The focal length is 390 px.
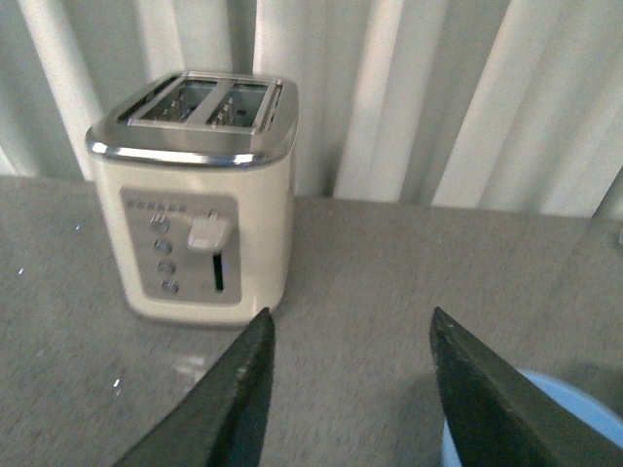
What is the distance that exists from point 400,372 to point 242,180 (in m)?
0.216

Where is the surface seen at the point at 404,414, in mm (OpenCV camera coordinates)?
(74, 139, 307)

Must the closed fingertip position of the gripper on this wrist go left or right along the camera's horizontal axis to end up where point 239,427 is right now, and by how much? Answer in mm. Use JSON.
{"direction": "left", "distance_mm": 22}

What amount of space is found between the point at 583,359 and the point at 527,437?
399mm

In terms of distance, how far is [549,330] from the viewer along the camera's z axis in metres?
0.406

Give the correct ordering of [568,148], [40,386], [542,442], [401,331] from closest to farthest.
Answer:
1. [542,442]
2. [40,386]
3. [401,331]
4. [568,148]

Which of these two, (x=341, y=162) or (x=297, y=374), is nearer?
(x=297, y=374)

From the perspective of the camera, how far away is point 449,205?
618 millimetres

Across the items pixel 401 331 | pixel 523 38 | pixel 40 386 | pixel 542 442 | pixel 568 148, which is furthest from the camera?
pixel 568 148

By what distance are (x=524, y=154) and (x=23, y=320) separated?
0.648 m

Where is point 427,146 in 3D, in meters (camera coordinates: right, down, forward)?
(0.171, -0.136, 0.569)

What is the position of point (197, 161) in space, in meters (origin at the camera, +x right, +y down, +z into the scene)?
(-0.075, -0.051, 0.256)

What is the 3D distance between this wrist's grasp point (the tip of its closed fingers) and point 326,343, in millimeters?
272

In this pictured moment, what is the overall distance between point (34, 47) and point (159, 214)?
0.389 m

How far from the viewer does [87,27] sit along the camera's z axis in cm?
47.0

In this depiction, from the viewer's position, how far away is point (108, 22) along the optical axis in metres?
0.469

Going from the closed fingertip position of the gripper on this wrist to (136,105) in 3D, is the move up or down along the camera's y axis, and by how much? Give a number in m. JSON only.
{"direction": "up", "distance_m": 0.138}

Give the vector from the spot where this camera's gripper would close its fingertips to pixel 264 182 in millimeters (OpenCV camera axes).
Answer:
(-42, -61, 169)

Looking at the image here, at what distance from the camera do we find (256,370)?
0.252ft

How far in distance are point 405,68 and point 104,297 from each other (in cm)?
43.3

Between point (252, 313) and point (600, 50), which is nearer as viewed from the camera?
point (252, 313)

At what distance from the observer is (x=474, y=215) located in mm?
606

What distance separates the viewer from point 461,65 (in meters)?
0.500

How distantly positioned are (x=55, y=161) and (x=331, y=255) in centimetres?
45.6

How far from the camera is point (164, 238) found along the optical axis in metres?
0.289

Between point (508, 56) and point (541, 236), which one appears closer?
point (508, 56)

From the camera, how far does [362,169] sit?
567mm
